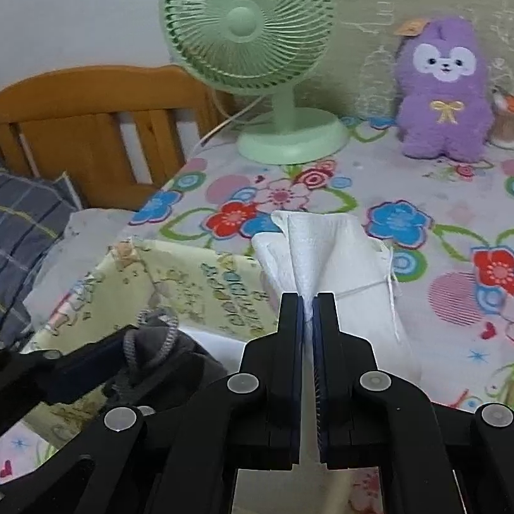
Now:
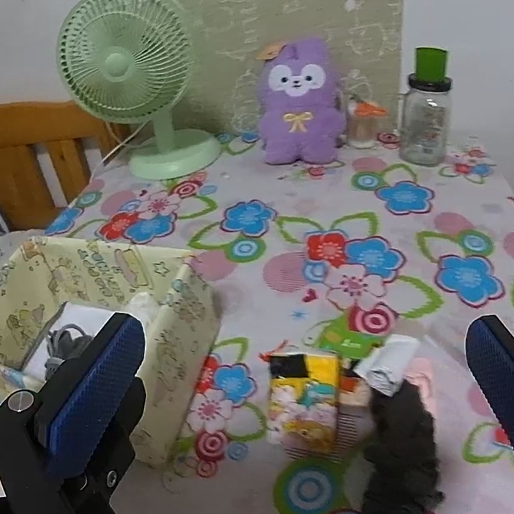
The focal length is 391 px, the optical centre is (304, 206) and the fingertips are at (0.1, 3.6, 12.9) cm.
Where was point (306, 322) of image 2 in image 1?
[487, 366]
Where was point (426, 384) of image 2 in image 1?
out of view
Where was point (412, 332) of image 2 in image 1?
out of view
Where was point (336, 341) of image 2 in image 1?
out of view
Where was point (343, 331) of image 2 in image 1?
out of view
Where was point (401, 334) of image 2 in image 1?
out of view
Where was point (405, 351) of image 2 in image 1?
out of view
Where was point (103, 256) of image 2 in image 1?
[241, 276]
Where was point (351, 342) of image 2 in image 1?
out of view
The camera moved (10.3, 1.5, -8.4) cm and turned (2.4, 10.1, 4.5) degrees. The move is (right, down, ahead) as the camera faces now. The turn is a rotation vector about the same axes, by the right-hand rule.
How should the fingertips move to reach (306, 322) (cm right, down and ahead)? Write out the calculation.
In image 1: (487, 366)
Lens distortion: too large to triangulate
Depth ~ 36.3 cm
Right of the camera ~ 0.2 cm
Down from the camera ~ 11.1 cm
Offset = (right, down, depth) - fingertips = (0.2, 11.1, 36.3) - (0.1, 3.6, 12.9) = (0.1, 7.5, 23.4) cm
Between the fingers? no
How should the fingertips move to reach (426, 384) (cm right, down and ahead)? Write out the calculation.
In image 1: out of view, so can't triangulate
Depth ~ 28.7 cm
Right of the camera ~ 10.1 cm
Down from the camera ~ 14.6 cm
Offset = (right, down, depth) - fingertips = (10.1, 14.6, 28.7) - (0.1, 3.6, 12.9) = (10.0, 11.0, 15.8) cm
Between the fingers? no
